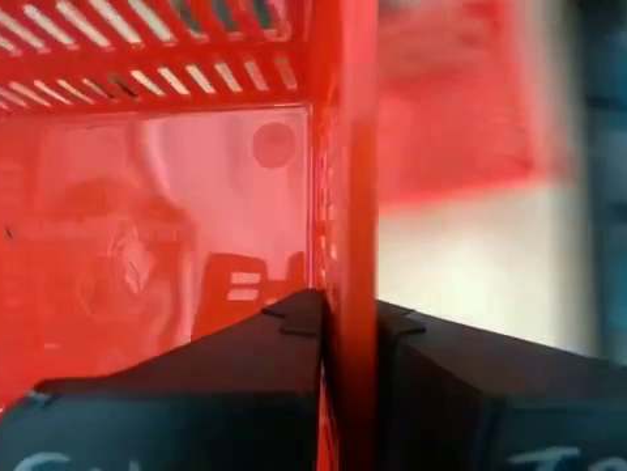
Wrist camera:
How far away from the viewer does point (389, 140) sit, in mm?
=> about 306 millimeters
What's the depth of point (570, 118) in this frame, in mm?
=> about 291 millimeters
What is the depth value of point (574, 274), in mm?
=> about 277 millimeters
